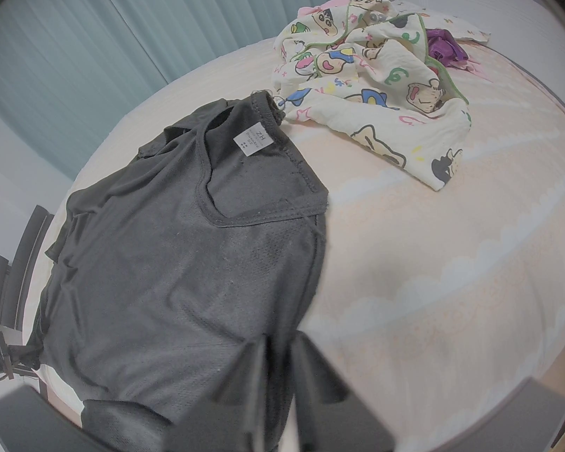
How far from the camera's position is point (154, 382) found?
73 mm

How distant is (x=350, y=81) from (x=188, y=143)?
168mm

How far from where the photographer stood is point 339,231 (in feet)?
0.337

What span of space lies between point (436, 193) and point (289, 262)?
10.7cm

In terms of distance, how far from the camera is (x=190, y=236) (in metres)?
0.124

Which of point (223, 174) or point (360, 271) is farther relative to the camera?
point (223, 174)

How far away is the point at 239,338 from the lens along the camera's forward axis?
8.3cm

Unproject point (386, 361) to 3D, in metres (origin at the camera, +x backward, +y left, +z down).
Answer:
(-0.064, -0.049, 0.061)

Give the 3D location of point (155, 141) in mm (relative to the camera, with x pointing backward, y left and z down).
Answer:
(-214, 179, -125)

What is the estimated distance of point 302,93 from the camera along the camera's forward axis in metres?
0.153

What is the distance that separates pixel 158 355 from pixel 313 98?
24.0 cm

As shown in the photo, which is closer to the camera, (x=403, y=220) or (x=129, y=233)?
(x=403, y=220)

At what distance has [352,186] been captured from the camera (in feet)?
0.382

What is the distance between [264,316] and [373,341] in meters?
0.055

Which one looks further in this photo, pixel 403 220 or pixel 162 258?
pixel 162 258

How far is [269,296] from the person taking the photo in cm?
9.0

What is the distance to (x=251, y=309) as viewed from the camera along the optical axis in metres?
0.089

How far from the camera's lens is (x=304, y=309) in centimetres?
8.5

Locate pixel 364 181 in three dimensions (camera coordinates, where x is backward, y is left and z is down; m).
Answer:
(-0.116, -0.055, -0.030)

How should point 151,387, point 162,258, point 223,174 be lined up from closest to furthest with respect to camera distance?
point 151,387
point 162,258
point 223,174

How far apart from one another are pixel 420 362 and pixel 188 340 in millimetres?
125

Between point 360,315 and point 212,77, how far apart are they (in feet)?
2.081

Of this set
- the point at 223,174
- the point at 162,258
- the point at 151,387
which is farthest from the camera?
the point at 223,174
